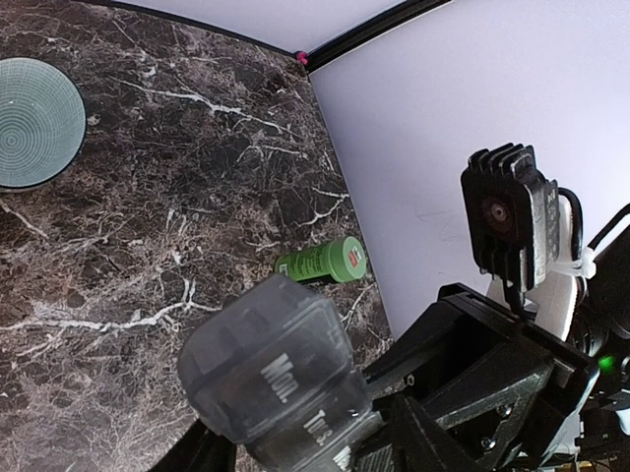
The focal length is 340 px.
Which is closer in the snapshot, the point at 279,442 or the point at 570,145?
the point at 279,442

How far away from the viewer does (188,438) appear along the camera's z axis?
68mm

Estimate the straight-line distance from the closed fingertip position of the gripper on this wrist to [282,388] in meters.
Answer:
0.025

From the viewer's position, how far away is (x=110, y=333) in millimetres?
249

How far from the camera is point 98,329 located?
241 mm

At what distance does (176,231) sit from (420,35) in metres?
0.588

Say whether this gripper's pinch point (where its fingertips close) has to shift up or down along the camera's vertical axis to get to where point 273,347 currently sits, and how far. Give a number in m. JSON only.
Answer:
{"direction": "up", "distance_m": 0.030}

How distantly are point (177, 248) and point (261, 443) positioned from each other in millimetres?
280

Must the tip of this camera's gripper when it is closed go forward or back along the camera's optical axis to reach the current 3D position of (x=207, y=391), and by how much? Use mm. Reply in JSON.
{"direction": "back", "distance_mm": 26}

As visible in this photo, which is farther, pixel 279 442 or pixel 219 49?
pixel 219 49

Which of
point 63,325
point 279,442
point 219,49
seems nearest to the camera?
point 279,442

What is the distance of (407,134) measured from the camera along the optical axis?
0.624 m

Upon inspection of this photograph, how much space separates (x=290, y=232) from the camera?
0.474 meters

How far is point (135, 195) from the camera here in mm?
300

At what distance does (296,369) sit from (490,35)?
0.681 m

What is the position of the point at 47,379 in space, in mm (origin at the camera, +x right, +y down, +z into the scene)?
(-202, 111, 194)

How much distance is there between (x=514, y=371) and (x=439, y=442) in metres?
0.067

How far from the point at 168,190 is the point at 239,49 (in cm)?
29.6

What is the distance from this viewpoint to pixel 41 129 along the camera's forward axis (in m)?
0.209

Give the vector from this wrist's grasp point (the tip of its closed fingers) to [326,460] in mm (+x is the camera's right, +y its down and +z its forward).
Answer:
(4, 20, 3)

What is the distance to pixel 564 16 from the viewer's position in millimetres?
399

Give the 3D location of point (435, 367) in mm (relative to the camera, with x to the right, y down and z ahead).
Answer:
(62, 62, 146)

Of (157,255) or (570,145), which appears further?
(570,145)

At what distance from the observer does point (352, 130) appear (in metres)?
0.680

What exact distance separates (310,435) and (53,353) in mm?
235

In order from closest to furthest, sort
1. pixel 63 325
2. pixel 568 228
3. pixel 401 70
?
pixel 568 228, pixel 63 325, pixel 401 70

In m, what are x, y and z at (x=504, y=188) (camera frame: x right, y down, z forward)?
(0.069, -0.017, 0.103)
